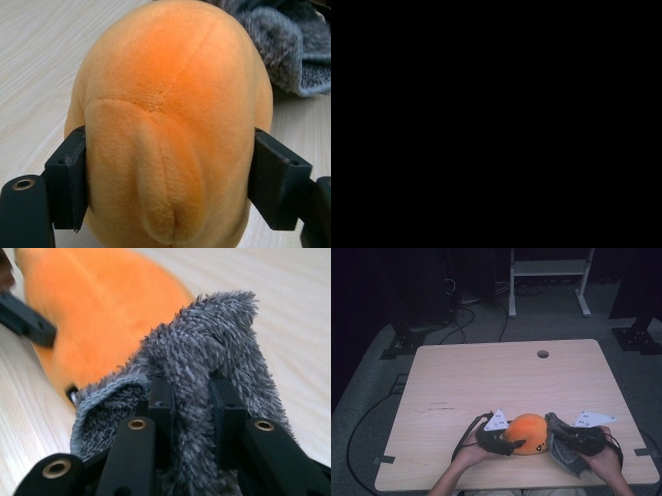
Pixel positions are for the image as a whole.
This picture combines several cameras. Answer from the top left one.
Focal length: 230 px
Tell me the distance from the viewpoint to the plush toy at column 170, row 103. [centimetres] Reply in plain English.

The camera is separated from the plush toy at column 170, row 103 by 6.4 cm.

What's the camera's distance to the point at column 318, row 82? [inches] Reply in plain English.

Along the camera's viewing axis, the point at column 318, row 82 is 6.5 in out.

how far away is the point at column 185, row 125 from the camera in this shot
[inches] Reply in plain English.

The point at column 185, row 125 lies at roughly 2.5 in from the camera.

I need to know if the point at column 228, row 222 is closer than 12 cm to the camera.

yes

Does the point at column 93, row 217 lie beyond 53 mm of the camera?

yes

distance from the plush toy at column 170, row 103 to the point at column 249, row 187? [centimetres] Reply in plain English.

The distance from the plush toy at column 170, row 103 to the point at column 249, row 187 is 4.7 cm.

